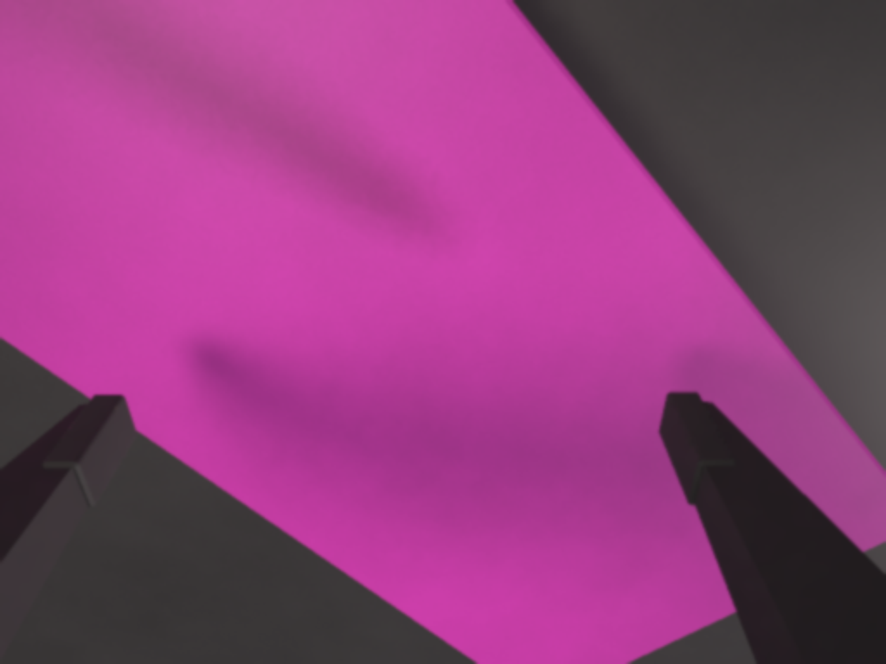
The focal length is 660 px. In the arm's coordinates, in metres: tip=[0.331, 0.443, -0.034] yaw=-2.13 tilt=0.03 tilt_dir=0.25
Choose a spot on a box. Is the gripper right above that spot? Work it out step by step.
Box: pixel (397, 305)
Where the gripper would land: (405, 344)
Error right in the picture ≈ -0.001 m
Error up in the picture ≈ 0.010 m
Picture right, in the arm's axes = (cos(yaw), sin(yaw)) = (cos(-2.13), sin(-2.13)) = (-0.531, -0.848)
Picture up, in the arm's axes = (-sin(yaw), cos(yaw)) = (0.848, -0.531)
Move = error right · picture right + error up · picture up = -0.001 · (-0.531, -0.848) + 0.010 · (0.848, -0.531) = (0.009, -0.004) m
Goal = tip + move = (0.331, 0.443) + (0.009, -0.004) = (0.340, 0.439) m
Length of the move = √(0.009² + (-0.004)²) = 0.010 m
Lined up (within 0.02 m)? 0.010 < 0.02, so yes
